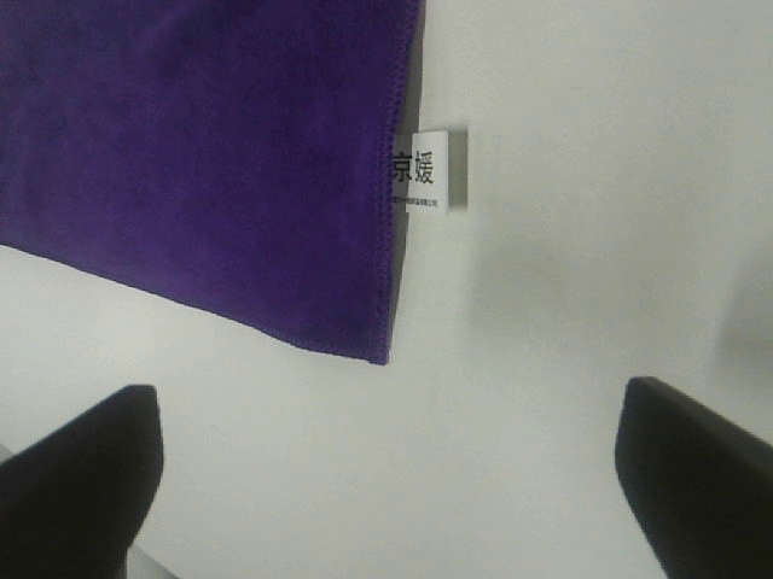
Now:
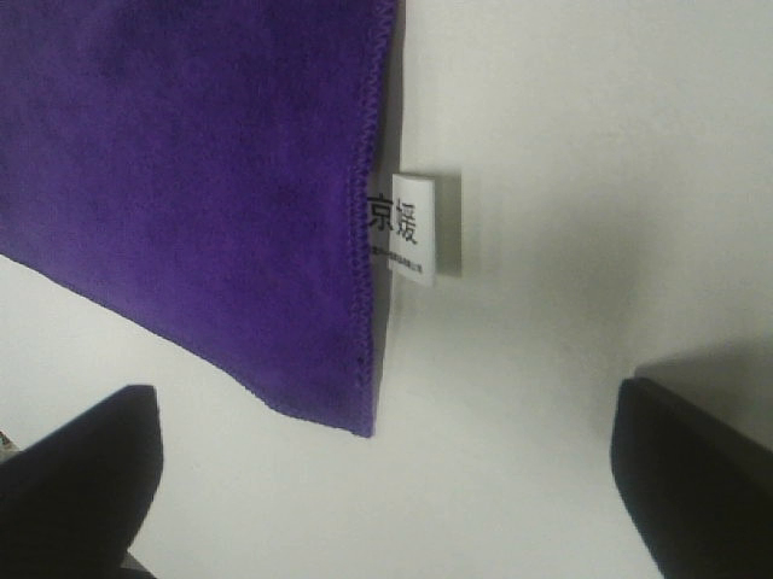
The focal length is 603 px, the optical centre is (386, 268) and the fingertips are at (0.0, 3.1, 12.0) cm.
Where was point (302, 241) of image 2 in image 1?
[332, 198]
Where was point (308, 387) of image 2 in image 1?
[332, 323]
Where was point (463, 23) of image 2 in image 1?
[470, 15]
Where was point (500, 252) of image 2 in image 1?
[502, 186]
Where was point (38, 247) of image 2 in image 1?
[66, 238]
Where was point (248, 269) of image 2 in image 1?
[280, 229]
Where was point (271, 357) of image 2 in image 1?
[296, 304]
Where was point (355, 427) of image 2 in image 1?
[372, 356]
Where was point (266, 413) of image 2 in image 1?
[287, 356]
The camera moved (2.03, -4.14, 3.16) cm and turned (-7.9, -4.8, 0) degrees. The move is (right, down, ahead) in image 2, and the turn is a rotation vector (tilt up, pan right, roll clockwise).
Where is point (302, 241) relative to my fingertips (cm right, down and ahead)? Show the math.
Same point in image 1: (332, 198)
Lens distortion: small
With the camera's turn undone = (332, 198) rotated by (7.9, 4.8, 0) degrees = (382, 112)
Parallax in y = 112 - 241 = -129 px
Pixels from centre = 112 - 268 = -156 px
Depth = (focal length * move down - pixels from centre * move ahead) / parallax = (603 * (-4.14) - (-156) * 3.16) / (-129) = (-2496.42 - (-492.96)) / (-129) = -2003.46 / (-129) = 15.5 cm
Right of the camera = (x - centre x) * depth / focal length = (302 - 386) * 15.5 / 603 = -2.2 cm
Down from the camera = (y - centre y) * depth / focal length = (241 - 268) * 15.5 / 603 = -0.7 cm
Offset = (right, down, depth) - fingertips = (-2.2, -0.7, 15.5) - (0.0, 3.1, 12.0) = (-2.2, -3.8, 3.5) cm
Would the fingertips close on that exact spot? no
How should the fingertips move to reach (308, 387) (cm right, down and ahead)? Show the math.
Same point in image 1: (332, 323)
Lens distortion: small
With the camera's turn undone = (332, 323) rotated by (7.9, 4.8, 0) degrees = (383, 240)
Parallax in y = 240 - 387 = -147 px
Pixels from centre = 240 - 268 = -28 px
Depth = (focal length * move down - pixels from centre * move ahead) / parallax = (603 * (-4.14) - (-28) * 3.16) / (-147) = (-2496.42 - (-88.48)) / (-147) = -2407.94 / (-147) = 16.4 cm
Right of the camera = (x - centre x) * depth / focal length = (308 - 386) * 16.4 / 603 = -2.1 cm
Down from the camera = (y - centre y) * depth / focal length = (387 - 268) * 16.4 / 603 = 3.2 cm
Offset = (right, down, depth) - fingertips = (-2.1, 3.2, 16.4) - (0.0, 3.1, 12.0) = (-2.1, 0.1, 4.4) cm
Would the fingertips close on that exact spot? no
